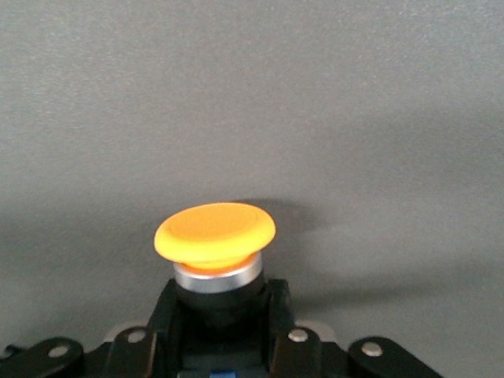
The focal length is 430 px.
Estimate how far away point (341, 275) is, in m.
0.170
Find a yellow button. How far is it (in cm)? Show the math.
Position in the image: (210, 238)
Opposite edges: (155, 237), (272, 237)
Apparent size = 272 - 155 = 117 px
True size ≈ 3.9 cm
Depth = focal length * true size / apparent size = 430 * 3.9 / 117 = 14.3 cm
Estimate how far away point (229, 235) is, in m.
0.137
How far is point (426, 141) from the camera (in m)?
0.160
